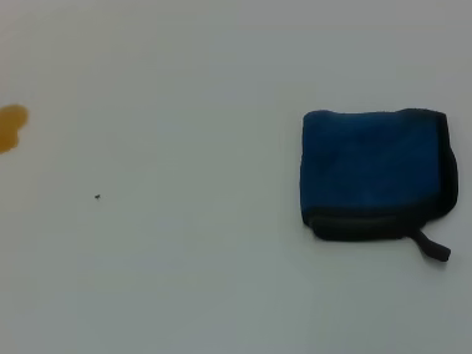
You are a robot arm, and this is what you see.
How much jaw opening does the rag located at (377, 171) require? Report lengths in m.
0.116 m
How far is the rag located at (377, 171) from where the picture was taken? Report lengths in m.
0.577 m
